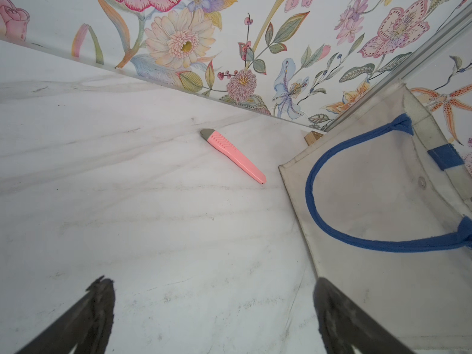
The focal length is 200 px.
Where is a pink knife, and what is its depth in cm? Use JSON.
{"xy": [215, 138], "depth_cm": 38.6}
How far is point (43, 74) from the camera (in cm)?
29.0
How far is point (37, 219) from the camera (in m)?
0.201
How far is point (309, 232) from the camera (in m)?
0.388
